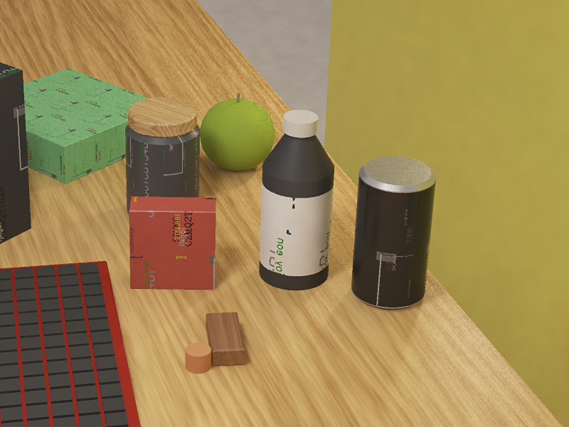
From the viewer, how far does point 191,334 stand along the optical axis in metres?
1.173

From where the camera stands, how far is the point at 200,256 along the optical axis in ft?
4.012

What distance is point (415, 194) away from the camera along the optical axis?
1.167m

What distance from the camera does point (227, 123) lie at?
1415 millimetres

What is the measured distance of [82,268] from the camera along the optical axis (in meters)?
1.231

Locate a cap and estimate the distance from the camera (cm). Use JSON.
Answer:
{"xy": [198, 358], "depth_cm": 111.5}

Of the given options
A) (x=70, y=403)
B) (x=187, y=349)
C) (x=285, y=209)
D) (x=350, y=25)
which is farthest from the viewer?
(x=350, y=25)

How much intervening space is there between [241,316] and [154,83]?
20.89 inches

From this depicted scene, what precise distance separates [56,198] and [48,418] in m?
0.390

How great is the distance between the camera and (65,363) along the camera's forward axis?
1099 mm

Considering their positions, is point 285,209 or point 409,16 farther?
point 409,16

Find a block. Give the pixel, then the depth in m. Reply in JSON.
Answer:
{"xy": [225, 339], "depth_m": 1.139}

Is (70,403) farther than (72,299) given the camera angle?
No

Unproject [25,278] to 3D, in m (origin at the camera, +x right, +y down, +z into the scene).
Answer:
(-0.226, 0.057, 1.215)

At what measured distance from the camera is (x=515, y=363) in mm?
1778

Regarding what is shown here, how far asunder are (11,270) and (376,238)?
0.324 metres

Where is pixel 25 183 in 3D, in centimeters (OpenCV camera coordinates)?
(-24.2, -2.8, 130.1)

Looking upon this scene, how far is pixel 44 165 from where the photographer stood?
1.426 meters

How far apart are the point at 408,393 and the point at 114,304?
265 mm
